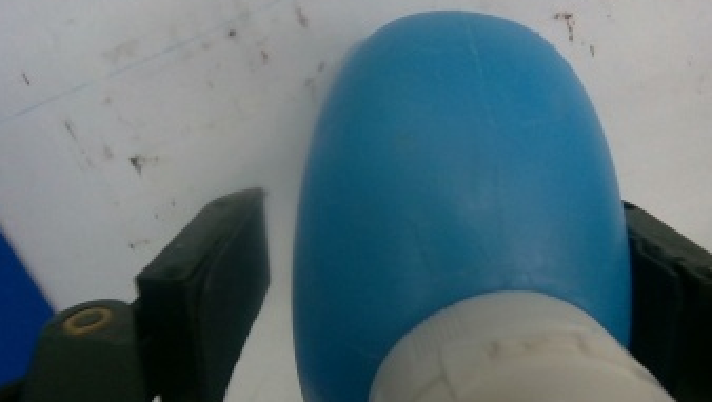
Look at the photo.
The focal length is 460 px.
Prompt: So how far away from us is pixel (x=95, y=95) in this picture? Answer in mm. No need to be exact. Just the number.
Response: 208

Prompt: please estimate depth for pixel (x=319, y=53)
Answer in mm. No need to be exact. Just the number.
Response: 208

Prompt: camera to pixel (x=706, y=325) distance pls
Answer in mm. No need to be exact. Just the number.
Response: 69

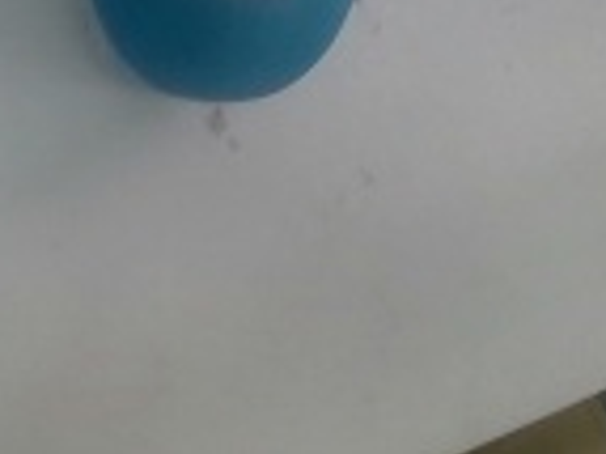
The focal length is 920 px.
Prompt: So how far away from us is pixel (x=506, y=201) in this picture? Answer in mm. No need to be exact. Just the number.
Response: 363

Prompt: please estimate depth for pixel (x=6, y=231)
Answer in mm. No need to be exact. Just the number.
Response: 317

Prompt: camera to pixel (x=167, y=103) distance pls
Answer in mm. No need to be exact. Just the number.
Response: 324

